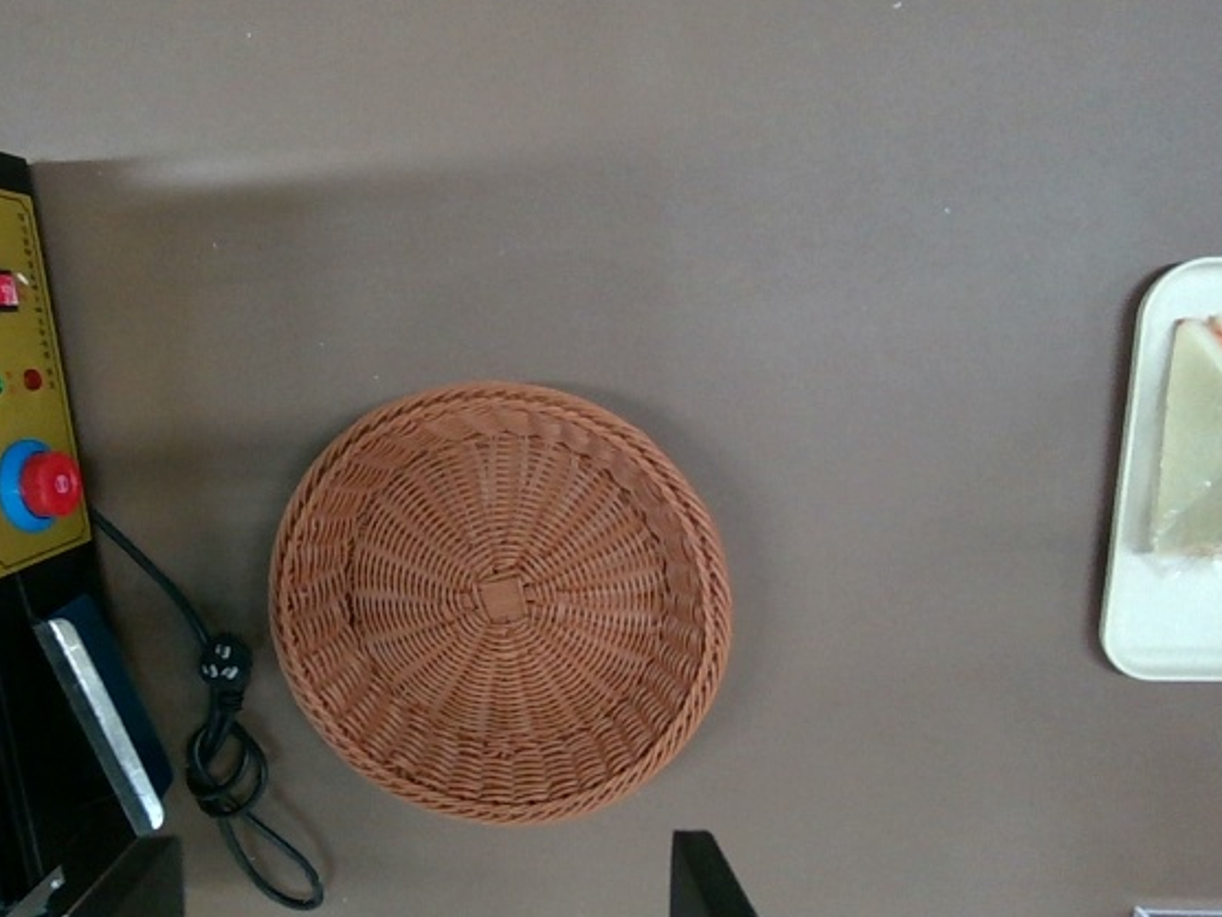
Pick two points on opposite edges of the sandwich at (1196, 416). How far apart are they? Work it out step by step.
True size ~ 14.7 cm
Edges: (1196, 319), (1196, 555)
Size in the image = 555 - 319 = 236 px
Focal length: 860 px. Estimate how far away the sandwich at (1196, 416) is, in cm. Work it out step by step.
Depth = focal length * true size / size in the image = 860 * 14.7 / 236 = 53.6 cm
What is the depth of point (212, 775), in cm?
63.0
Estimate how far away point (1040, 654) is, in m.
0.563
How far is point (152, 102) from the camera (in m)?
0.545
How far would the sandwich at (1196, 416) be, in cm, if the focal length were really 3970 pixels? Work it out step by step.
Depth = focal length * true size / size in the image = 3970 * 14.7 / 236 = 247.3 cm
